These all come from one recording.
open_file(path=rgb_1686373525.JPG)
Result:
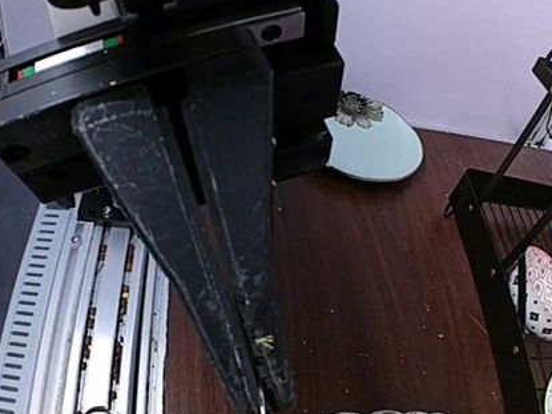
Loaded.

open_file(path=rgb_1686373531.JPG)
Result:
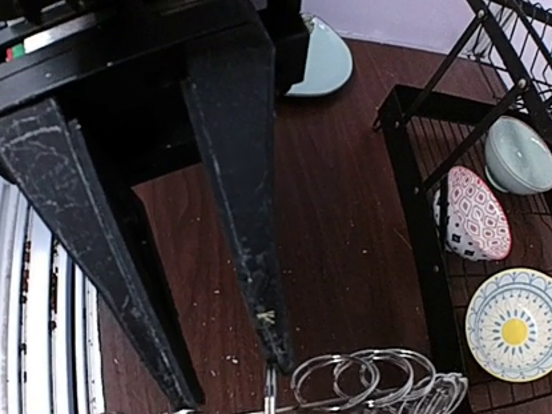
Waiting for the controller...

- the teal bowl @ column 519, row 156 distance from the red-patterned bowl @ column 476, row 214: 5.1 inches
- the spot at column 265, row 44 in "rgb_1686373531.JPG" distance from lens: 4.0 inches
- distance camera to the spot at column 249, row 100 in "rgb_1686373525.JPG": 3.8 inches
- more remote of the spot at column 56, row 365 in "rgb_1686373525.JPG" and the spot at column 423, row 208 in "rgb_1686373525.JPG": The spot at column 423, row 208 in "rgb_1686373525.JPG"
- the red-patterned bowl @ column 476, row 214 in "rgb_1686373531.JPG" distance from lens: 20.3 inches
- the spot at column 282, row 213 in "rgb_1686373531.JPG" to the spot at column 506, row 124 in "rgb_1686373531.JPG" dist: 13.3 inches
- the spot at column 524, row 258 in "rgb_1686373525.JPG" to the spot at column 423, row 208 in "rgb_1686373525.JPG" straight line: 7.3 inches
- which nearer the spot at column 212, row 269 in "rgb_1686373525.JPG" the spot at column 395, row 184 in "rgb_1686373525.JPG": The spot at column 212, row 269 in "rgb_1686373525.JPG"
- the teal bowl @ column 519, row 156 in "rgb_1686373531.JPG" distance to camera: 22.2 inches
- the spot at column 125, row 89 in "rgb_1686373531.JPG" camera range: 4.3 inches
